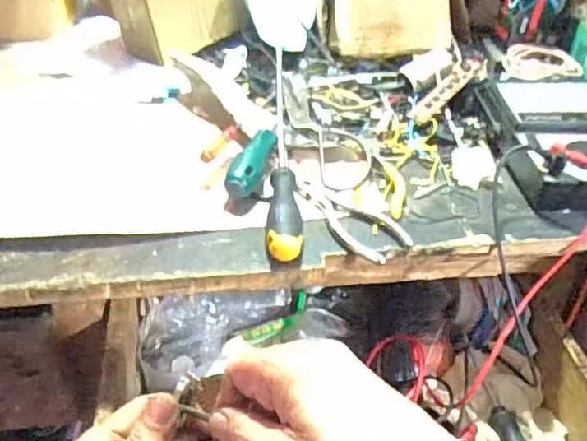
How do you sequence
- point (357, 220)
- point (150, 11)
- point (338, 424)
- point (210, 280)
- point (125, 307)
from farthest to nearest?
point (150, 11)
point (125, 307)
point (357, 220)
point (210, 280)
point (338, 424)

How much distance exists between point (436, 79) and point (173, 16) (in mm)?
321

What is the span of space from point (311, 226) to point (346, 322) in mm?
153

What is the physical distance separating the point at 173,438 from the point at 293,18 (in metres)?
0.574

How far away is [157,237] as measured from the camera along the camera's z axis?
17.65 inches

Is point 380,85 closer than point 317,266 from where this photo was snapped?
No

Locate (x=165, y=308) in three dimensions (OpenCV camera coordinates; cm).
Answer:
(-12.3, 8.5, 53.9)

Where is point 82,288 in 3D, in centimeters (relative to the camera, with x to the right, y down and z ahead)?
(-15.3, 4.9, 40.7)

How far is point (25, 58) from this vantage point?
717 millimetres

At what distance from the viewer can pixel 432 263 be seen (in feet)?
1.598

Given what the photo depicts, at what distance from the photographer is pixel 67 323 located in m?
0.495

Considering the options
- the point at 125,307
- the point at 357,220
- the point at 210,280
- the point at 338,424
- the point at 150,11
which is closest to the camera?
the point at 338,424

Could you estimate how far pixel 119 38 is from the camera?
0.745 m

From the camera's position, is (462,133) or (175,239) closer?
(175,239)

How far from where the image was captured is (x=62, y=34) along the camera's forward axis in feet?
2.489

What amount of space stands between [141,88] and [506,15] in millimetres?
441

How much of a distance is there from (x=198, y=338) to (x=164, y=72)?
332 millimetres

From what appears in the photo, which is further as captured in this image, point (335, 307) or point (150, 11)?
point (150, 11)

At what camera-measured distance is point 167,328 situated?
53.4 centimetres

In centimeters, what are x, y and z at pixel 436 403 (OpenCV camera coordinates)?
(12.9, 16.4, 50.1)

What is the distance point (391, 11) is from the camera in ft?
2.208

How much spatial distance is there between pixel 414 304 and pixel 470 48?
36.3 centimetres

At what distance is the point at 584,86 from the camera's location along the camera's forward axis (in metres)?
0.562
